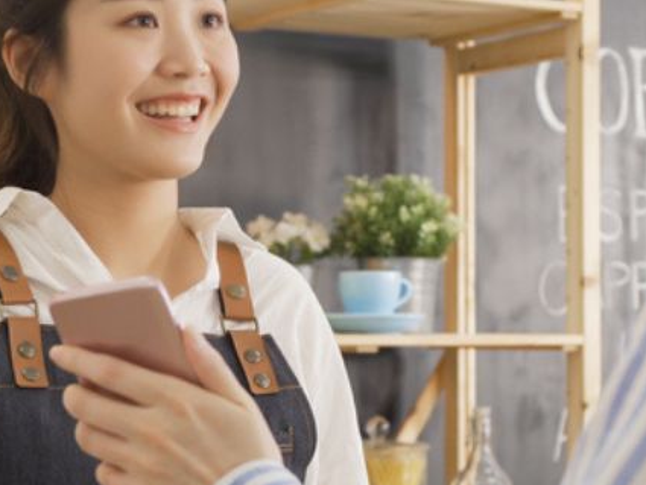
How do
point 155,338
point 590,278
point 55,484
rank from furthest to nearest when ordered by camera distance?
1. point 590,278
2. point 55,484
3. point 155,338

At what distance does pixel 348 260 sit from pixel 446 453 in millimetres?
547

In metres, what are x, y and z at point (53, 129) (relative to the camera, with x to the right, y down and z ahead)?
(-0.30, -0.13, 2.09)

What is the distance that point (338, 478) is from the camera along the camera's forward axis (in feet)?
6.57

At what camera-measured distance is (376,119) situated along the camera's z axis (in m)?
3.51

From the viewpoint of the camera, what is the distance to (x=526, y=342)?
3.20 m

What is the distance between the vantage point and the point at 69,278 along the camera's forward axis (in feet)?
6.32

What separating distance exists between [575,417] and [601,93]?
0.81 m

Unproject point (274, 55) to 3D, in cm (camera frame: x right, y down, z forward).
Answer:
(-9, -34, 343)

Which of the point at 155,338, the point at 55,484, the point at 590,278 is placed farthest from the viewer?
the point at 590,278

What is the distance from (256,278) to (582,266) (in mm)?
1306

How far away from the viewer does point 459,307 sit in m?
3.51

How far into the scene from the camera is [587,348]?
3.27m

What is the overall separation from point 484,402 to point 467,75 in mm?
624

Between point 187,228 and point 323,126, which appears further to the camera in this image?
point 323,126

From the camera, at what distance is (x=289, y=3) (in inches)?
123

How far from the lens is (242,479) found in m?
0.99

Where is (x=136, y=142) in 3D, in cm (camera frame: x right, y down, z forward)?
(-20, -11, 197)

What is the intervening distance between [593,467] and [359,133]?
2.69m

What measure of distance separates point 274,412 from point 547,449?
1.76 meters

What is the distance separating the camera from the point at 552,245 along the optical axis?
3.65m

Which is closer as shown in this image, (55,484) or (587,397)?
(55,484)

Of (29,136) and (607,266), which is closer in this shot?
(29,136)
